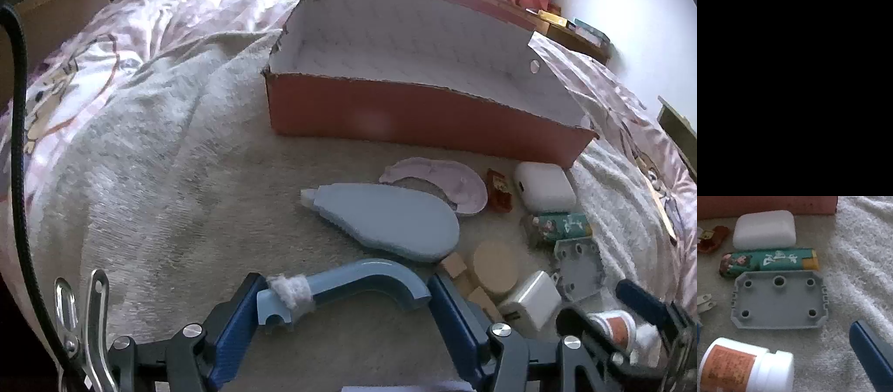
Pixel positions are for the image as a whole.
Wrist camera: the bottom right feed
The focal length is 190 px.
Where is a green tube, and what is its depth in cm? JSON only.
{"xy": [769, 264], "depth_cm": 14.4}
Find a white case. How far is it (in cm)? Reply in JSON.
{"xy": [764, 230], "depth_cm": 15.6}
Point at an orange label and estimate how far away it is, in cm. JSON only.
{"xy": [744, 380], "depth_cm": 7.3}
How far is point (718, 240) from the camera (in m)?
0.169
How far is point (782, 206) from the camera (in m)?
0.183
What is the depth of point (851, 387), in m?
0.093
